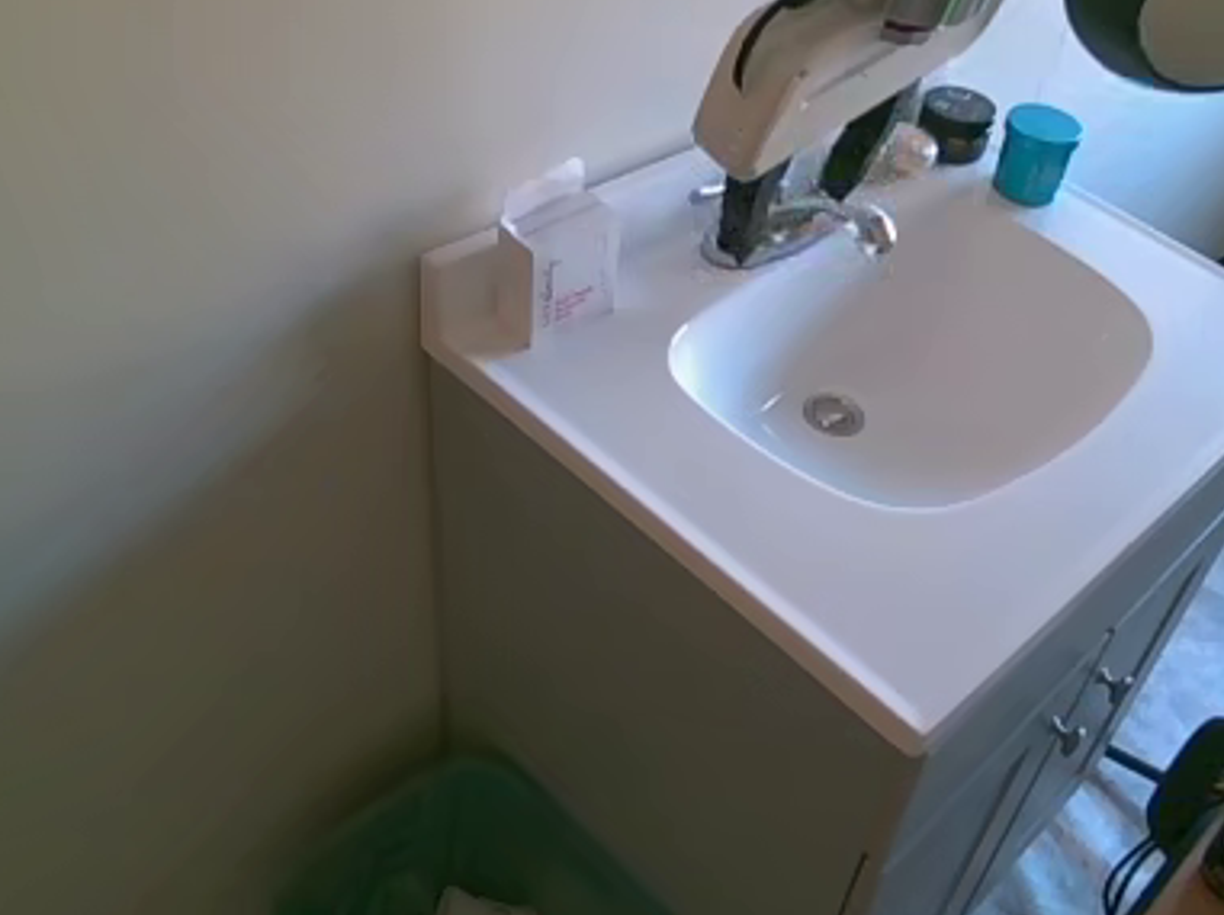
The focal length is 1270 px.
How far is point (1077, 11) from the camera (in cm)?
47.0
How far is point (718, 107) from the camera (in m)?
0.566
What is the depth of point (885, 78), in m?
0.627
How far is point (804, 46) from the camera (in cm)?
53.9
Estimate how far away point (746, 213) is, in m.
0.658
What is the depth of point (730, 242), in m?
0.687
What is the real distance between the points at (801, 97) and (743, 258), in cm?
13.1
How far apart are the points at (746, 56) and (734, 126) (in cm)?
3.9
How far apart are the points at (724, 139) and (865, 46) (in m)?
0.078
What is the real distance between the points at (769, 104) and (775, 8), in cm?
4.2
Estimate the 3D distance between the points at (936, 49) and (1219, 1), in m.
0.229
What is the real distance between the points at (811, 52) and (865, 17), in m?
0.040
